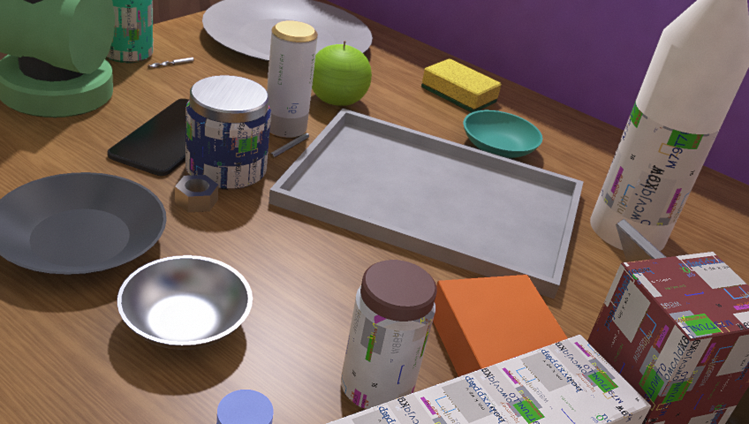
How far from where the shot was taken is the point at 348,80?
98.7cm

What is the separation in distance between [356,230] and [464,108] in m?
0.351

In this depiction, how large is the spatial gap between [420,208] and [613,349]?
39.6cm

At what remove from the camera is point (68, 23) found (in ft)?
2.765

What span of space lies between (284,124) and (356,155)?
9.4 centimetres

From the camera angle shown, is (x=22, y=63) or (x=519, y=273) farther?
(x=22, y=63)

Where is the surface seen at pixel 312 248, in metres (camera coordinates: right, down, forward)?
(-0.063, 0.037, 0.778)

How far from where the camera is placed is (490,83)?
43.04 inches

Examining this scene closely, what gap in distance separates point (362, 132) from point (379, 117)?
2.31 inches

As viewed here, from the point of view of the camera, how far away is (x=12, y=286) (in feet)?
2.205

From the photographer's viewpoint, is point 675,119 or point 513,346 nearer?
point 513,346

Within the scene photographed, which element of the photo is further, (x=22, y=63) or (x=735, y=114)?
(x=735, y=114)

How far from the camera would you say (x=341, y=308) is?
713 mm

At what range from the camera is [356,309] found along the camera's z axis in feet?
1.900

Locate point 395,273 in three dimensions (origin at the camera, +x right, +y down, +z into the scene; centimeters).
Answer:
(1.6, 4.6, 58.2)

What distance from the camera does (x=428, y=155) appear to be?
3.148ft

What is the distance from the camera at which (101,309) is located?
2.184 ft

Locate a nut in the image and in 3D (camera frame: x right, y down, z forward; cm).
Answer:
(196, 193), at (-18.2, -1.9, 78.9)
